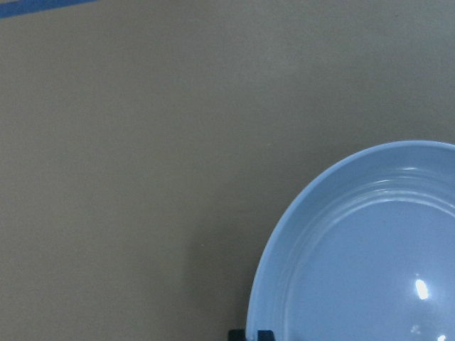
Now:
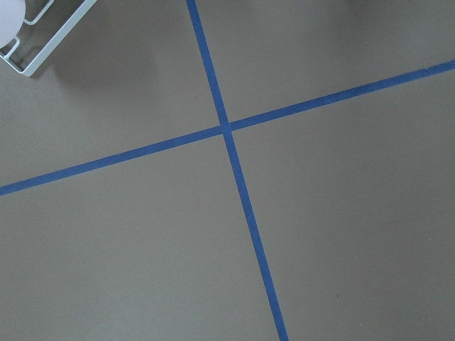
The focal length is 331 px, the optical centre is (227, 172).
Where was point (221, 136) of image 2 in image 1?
out of view
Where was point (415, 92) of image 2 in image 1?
out of view
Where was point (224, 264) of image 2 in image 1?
out of view
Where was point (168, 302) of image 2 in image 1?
out of view
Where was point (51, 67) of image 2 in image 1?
out of view
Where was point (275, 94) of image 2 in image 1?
out of view
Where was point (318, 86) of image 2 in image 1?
out of view
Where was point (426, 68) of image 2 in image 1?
out of view
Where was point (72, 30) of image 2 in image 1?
out of view
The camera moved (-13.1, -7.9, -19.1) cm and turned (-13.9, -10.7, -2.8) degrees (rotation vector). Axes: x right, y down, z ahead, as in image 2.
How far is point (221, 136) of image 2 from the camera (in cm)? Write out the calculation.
Same point in image 1: out of view, so can't triangulate
Depth by eye ≈ 37.6 cm
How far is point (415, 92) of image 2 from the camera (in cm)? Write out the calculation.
Same point in image 1: out of view, so can't triangulate
Depth by eye ≈ 36.7 cm
